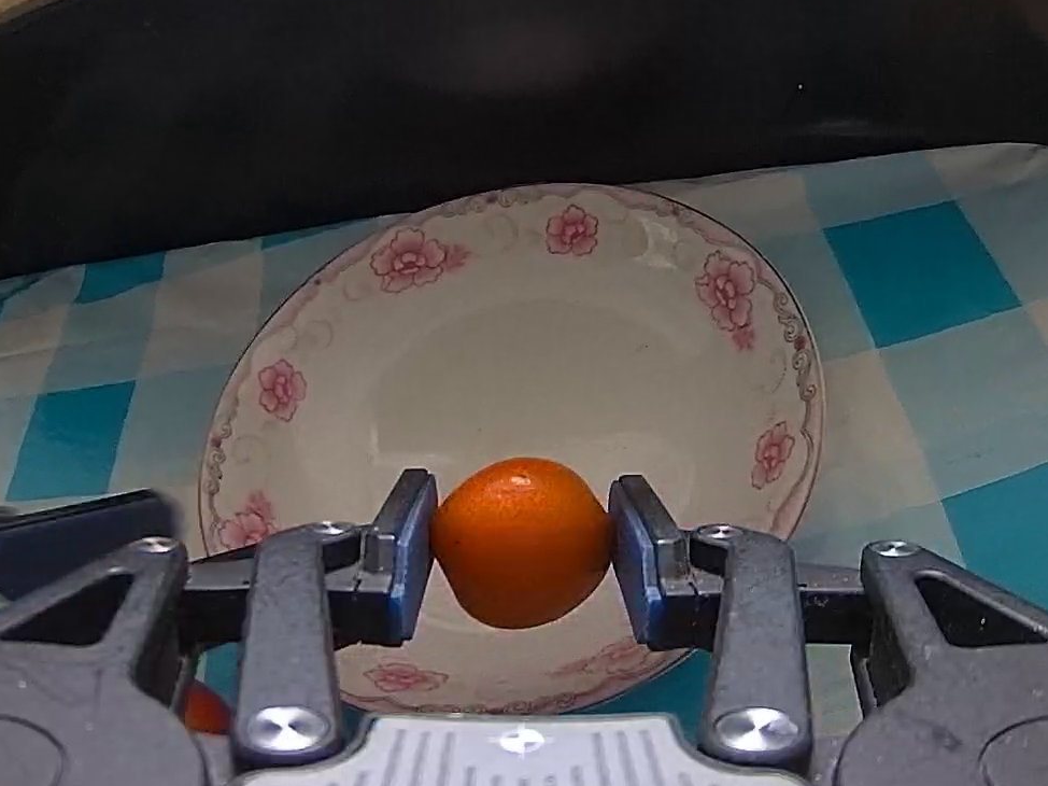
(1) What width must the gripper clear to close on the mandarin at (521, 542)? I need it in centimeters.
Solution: 2.8 centimeters
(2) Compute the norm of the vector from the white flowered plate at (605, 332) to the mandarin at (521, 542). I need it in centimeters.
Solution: 14.0 centimeters
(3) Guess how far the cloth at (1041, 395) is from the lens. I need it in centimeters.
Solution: 20.4 centimeters
